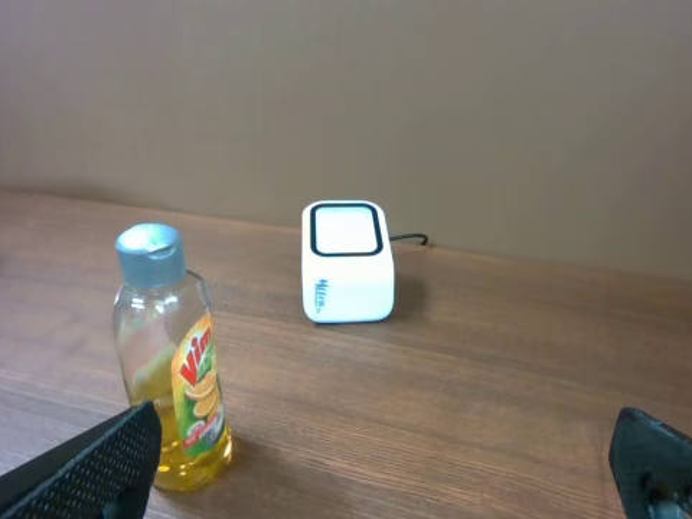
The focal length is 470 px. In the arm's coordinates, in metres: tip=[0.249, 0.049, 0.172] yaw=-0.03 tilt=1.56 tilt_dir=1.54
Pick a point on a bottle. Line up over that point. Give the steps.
Bottle: pixel (162, 316)
Where the gripper would land: below the image
Gap right in the image: about -0.115 m
Gap up in the image: about 0.136 m
Image right, in the arm's axes = (cos(yaw), sin(yaw)) = (cos(-0.03), sin(-0.03)) = (1.000, -0.030)
Image up, in the arm's axes = (-sin(yaw), cos(yaw)) = (0.030, 1.000)
Move = gap right * image right + gap up * image up = -0.115 * (1.000, -0.030) + 0.136 * (0.030, 1.000) = (-0.111, 0.139) m
Target = tip + move = (0.249, 0.049) + (-0.111, 0.139) = (0.138, 0.188) m
Distance to move = sqrt((-0.111)^2 + 0.139^2) = 0.178 m
Lined up to begin with (within 0.02 m)? 0.178 >= 0.02, so no
